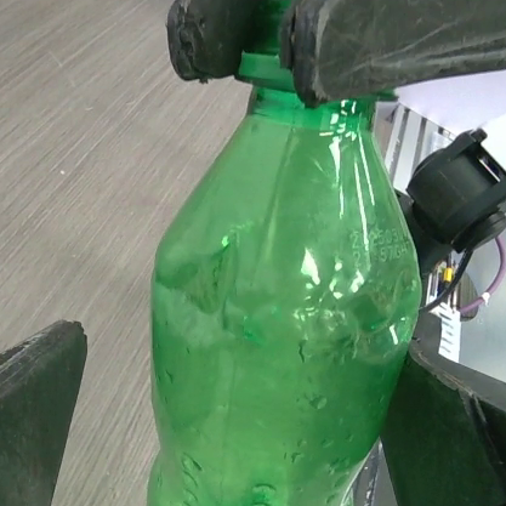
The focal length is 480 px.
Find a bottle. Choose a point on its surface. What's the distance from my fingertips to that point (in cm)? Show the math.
Where the fingertips would meet: pixel (223, 334), depth ≈ 14.9 cm
Bottle: pixel (288, 288), depth ≈ 8.6 cm
Ahead = object depth - fingertip depth = 8.6 - 14.9 = -6.3 cm
Right of the fingertips ≈ 1.3 cm
Down from the fingertips ≈ -1.6 cm
Distance = sqrt(ahead^2 + right^2 + down^2) = sqrt((-6.3)^2 + 1.3^2 + (-1.6)^2) = 6.6 cm
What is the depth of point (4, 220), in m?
0.39
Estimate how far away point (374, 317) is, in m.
0.09
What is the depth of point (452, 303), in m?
0.51
